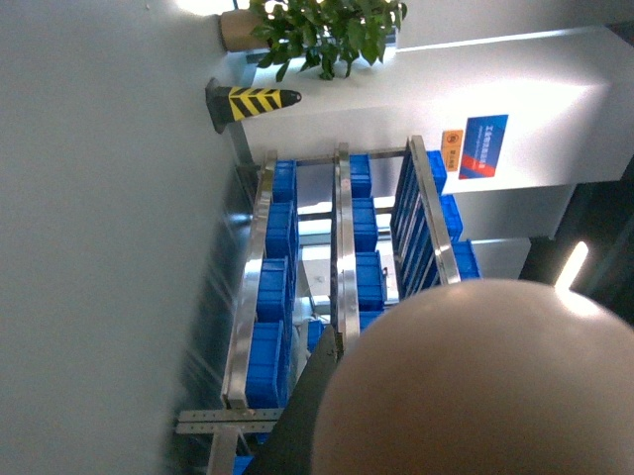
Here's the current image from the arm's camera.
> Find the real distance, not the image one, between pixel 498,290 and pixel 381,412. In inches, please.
about 1.4 inches
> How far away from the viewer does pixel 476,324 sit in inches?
about 3.0 inches
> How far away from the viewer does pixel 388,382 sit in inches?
about 2.9 inches
